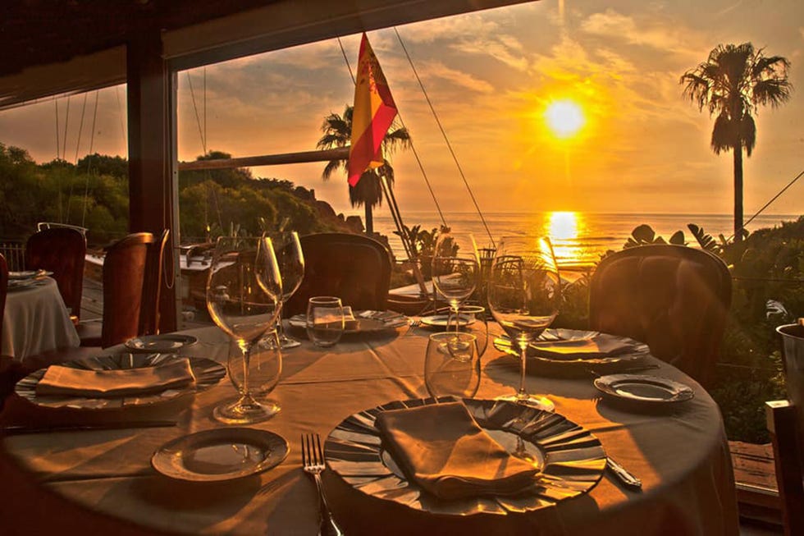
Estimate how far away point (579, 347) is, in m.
1.240
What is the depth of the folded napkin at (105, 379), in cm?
95.5
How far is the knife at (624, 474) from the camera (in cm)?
67.0
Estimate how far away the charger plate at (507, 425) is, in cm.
68.1
